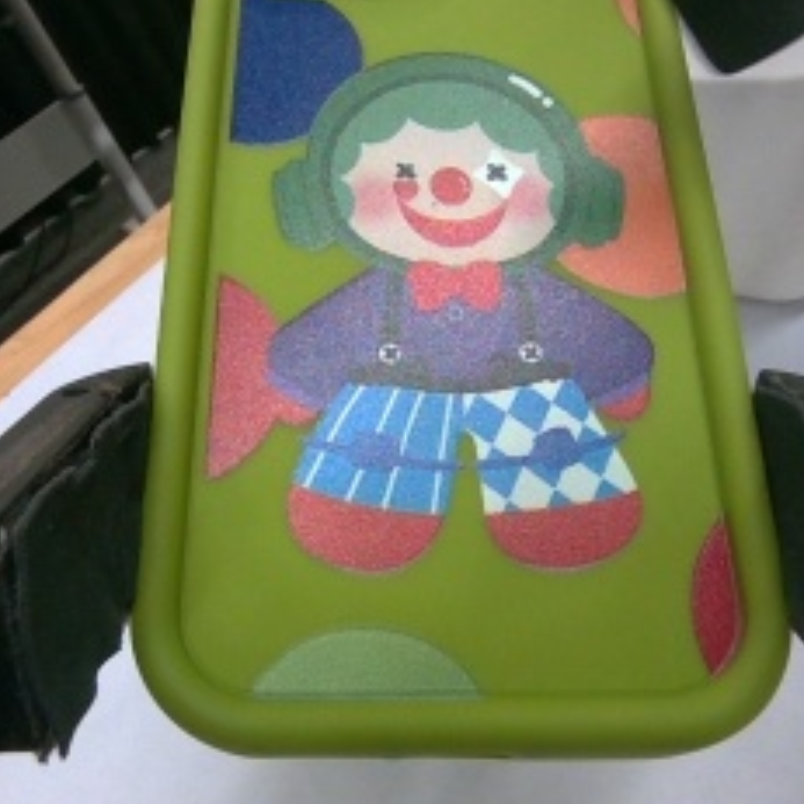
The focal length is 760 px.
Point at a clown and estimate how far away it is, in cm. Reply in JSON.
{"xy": [447, 179], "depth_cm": 9.8}
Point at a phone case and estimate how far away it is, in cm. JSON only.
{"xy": [457, 572], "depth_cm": 8.2}
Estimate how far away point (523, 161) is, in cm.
10.0
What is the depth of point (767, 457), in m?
0.086
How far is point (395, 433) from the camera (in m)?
0.086
